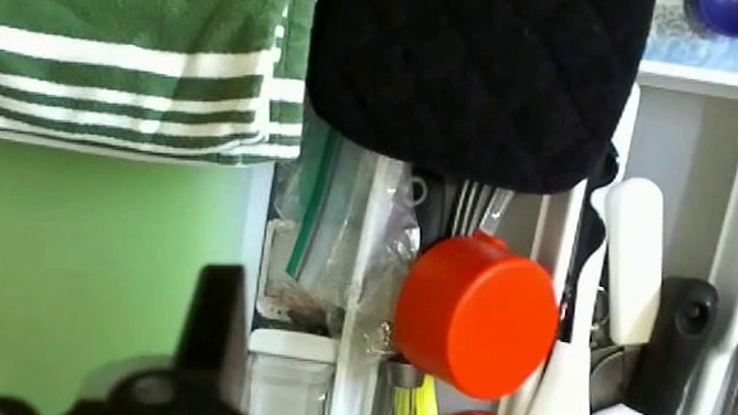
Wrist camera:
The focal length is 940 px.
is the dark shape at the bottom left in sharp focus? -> no, it's blurry
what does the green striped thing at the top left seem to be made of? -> soft fabric, like terry cloth
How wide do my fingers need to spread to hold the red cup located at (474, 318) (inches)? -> 3.6
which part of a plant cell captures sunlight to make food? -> the chloroplast
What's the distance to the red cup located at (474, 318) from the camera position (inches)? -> 20.4
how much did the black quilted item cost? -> i can't tell its price from the photo.
